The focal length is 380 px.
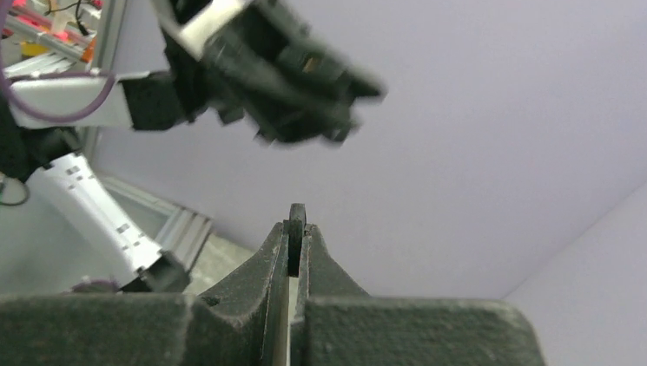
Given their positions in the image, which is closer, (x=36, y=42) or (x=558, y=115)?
(x=558, y=115)

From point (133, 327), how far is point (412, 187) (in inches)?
30.95

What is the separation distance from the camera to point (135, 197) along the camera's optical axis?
0.812m

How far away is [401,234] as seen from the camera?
855 millimetres

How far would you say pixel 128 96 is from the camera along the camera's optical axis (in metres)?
0.392

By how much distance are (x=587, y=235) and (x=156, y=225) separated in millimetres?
922

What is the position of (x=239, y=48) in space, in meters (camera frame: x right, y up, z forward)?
(-0.062, 0.099, 0.275)

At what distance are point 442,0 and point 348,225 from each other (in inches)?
18.85

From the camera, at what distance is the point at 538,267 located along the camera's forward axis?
0.883 meters

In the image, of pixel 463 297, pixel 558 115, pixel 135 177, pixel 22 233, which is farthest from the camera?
pixel 463 297

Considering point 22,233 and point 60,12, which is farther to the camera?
point 60,12

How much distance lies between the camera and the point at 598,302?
2.402 feet

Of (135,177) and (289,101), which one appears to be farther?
(135,177)

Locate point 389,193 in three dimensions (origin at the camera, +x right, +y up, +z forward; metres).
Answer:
(0.139, -0.023, 0.803)

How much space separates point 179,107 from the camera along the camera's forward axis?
369 mm

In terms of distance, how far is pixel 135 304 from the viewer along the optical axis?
0.033m

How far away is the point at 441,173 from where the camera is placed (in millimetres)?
770

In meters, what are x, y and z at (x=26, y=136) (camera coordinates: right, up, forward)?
(-0.378, 0.059, 0.463)

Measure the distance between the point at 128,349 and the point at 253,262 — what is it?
2.80 inches

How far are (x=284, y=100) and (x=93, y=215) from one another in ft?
1.261

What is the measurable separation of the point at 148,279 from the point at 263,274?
49.9cm

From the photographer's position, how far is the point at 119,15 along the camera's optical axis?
0.628 metres

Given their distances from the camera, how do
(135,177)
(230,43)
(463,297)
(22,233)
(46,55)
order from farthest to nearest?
1. (46,55)
2. (463,297)
3. (135,177)
4. (22,233)
5. (230,43)
